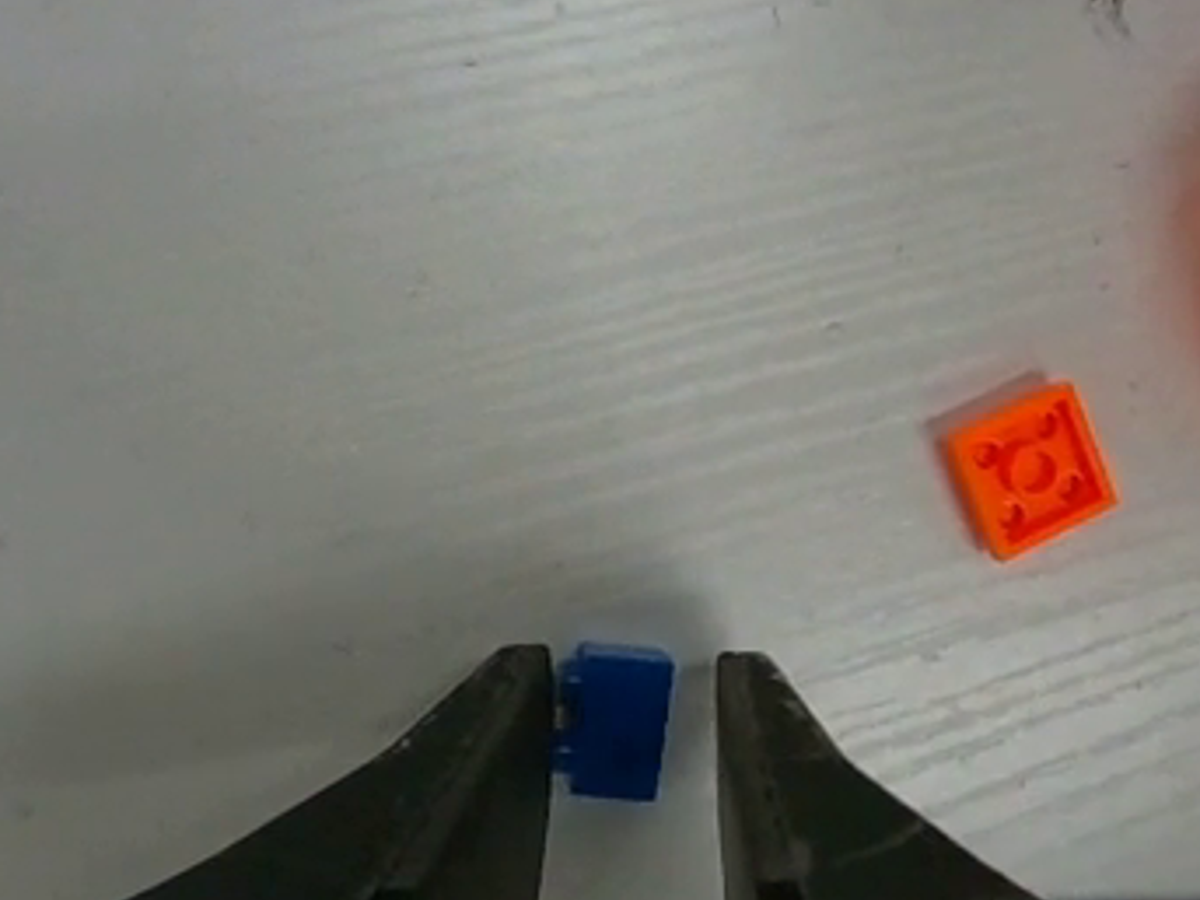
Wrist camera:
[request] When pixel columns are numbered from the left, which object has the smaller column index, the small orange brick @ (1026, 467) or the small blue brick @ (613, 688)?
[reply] the small blue brick
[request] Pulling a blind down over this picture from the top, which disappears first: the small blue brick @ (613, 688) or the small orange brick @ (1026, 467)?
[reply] the small orange brick
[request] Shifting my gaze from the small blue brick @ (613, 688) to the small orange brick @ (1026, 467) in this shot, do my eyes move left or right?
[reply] right
